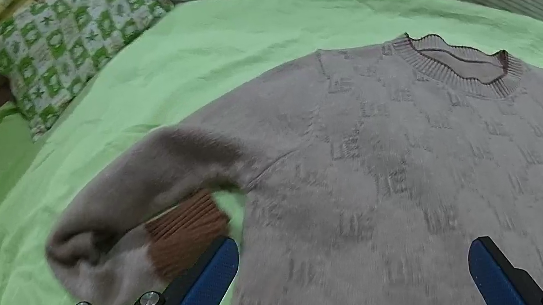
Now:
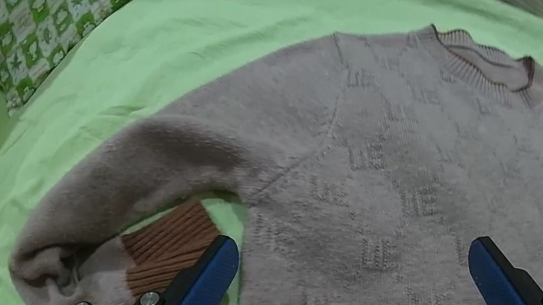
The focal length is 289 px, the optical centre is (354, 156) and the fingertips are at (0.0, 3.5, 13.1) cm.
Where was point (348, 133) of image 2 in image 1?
[330, 131]
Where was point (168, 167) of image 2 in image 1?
[183, 166]
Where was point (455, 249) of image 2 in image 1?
[424, 220]
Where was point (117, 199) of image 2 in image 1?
[141, 192]
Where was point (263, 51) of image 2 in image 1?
[258, 72]
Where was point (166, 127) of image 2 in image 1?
[180, 133]
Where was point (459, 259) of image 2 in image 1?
[428, 228]
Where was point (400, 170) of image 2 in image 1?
[373, 157]
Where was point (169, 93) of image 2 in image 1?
[182, 111]
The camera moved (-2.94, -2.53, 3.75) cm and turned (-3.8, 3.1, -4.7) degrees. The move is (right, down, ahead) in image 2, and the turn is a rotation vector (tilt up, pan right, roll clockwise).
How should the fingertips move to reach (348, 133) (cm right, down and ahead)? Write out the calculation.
Match in image 1: (330, 131)
Lens distortion: small
Corrected for the turn = (330, 131) rotated by (3.8, -3.1, 4.7) degrees = (317, 109)
Shift in x = 317 - 348 = -31 px
Pixels from centre = 317 - 354 = -37 px
Depth = (focal length × move right - pixels from centre × move ahead) / shift = (289 × (-2.94) - (-37) × 3.75) / (-31) = (-849.66 - (-138.75)) / (-31) = -710.91 / (-31) = 22.9 cm
Right of the camera = (x - centre x) × depth / focal length = (348 - 354) × 22.9 / 289 = -0.5 cm
Down from the camera = (y - centre y) × depth / focal length = (133 - 156) × 22.9 / 289 = -1.8 cm
From the fingertips = (right, down, depth) - fingertips = (-0.5, -1.8, 22.9) - (0.0, 3.5, 13.1) = (-0.5, -5.3, 9.8) cm
Between the fingers? no
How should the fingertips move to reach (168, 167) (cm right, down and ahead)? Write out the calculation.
Match in image 1: (183, 166)
Lens distortion: too large to triangulate
Estimated depth ≈ 16.9 cm
Right of the camera ≈ -12.8 cm
Down from the camera ≈ 0.8 cm
From the fingertips = (right, down, depth) - fingertips = (-12.8, 0.8, 16.9) - (0.0, 3.5, 13.1) = (-12.8, -2.7, 3.8) cm
Between the fingers? no
